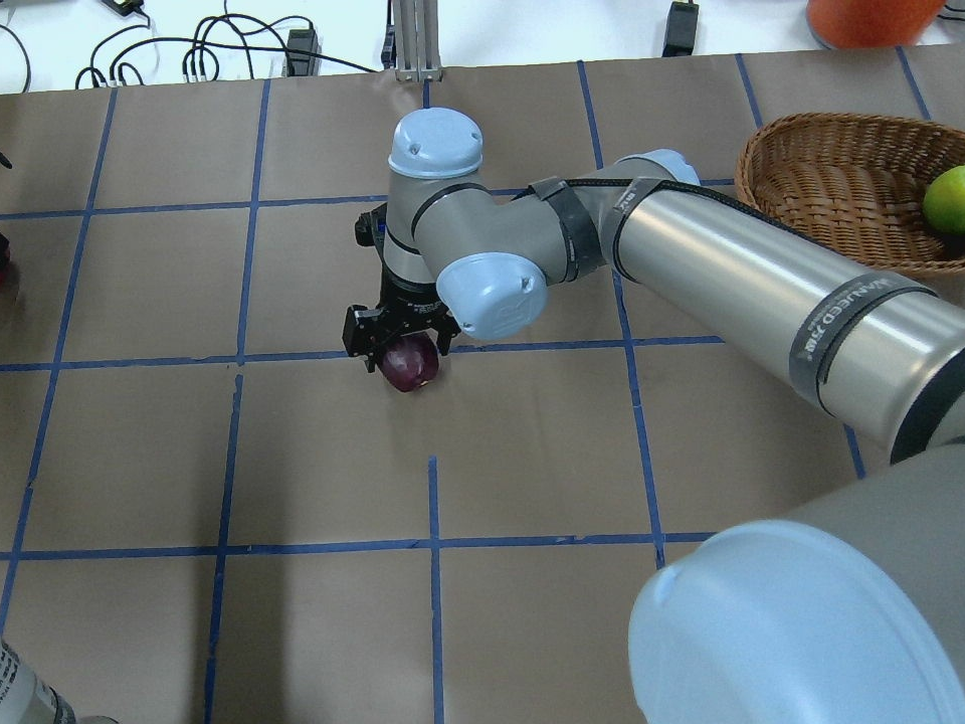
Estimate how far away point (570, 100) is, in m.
1.038
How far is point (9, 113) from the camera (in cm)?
109.4
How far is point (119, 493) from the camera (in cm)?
82.9
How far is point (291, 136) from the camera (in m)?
1.042
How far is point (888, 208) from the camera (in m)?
0.910
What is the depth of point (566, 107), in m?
1.032
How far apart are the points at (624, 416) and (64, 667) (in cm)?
68.2
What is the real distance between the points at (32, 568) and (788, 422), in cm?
89.1
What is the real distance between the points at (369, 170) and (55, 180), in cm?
46.6
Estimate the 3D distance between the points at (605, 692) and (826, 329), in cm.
50.6
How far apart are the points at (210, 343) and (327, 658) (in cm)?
41.2
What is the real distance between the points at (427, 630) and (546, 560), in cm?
14.9
